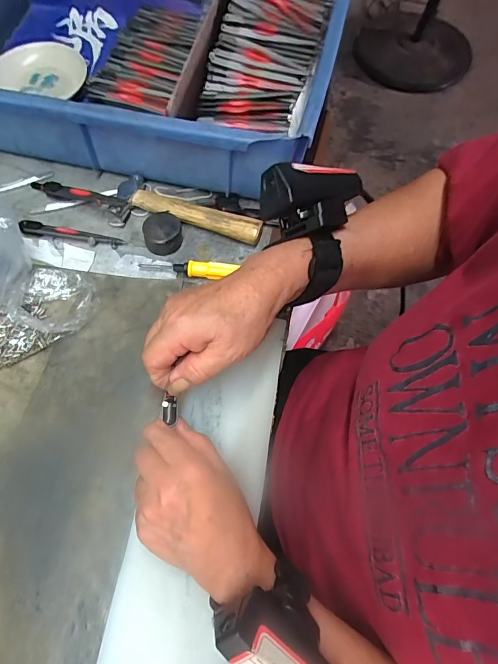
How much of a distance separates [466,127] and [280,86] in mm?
1392

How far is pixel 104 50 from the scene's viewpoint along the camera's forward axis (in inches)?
21.51

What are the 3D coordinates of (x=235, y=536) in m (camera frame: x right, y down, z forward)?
(-0.010, 0.133, 0.227)

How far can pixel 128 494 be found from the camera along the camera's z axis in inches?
11.02

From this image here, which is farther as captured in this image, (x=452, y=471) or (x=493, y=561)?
(x=452, y=471)

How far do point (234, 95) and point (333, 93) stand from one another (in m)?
1.293

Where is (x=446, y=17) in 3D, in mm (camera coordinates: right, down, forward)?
(772, -1253, 1958)

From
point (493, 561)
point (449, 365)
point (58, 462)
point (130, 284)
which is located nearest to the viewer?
point (493, 561)

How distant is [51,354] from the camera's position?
33.2 centimetres

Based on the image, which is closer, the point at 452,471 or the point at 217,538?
the point at 452,471

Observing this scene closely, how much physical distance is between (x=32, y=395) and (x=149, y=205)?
22.7 centimetres

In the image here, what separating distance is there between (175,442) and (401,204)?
0.247 metres

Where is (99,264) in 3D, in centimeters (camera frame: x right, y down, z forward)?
(-15.7, -6.5, 38.6)

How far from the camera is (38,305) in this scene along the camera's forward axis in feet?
1.139

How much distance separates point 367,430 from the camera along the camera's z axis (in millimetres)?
247

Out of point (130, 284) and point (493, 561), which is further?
point (130, 284)

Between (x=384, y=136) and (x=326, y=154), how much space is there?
0.738 ft

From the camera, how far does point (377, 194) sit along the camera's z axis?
1.425m

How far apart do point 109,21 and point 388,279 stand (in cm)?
53.3

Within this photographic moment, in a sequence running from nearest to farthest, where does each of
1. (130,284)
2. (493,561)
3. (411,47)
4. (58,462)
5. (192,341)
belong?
(493,561) < (192,341) < (58,462) < (130,284) < (411,47)

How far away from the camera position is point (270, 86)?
491mm

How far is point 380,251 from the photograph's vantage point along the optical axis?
311 mm

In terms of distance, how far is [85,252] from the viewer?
0.387 metres
